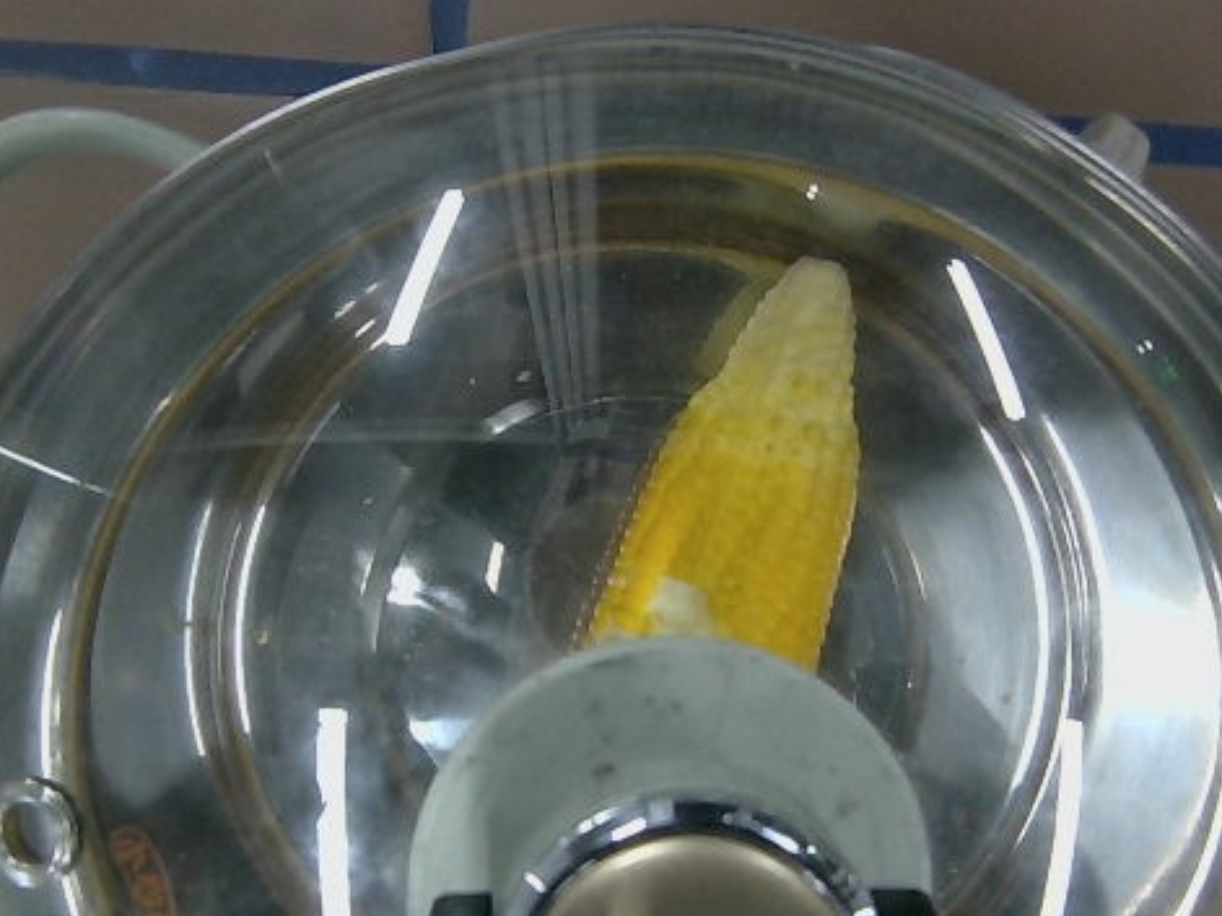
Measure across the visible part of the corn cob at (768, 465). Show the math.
Real span ≈ 4.0 cm
Edge pixels: (666, 440), (857, 487)
Apparent span = √((857 − 666)² + (487 − 440)²) = 197 px
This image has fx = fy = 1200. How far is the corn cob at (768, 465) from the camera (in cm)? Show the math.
Distance from the camera = focal length × real span ÷ apparent span = 1200 × 4.0 ÷ 197 = 24.4 cm
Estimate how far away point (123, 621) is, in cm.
21.5
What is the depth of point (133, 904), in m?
0.21
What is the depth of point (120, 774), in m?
0.22
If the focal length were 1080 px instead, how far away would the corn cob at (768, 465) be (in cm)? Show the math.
Distance from the camera = focal length × real span ÷ apparent span = 1080 × 4.0 ÷ 197 = 21.9 cm
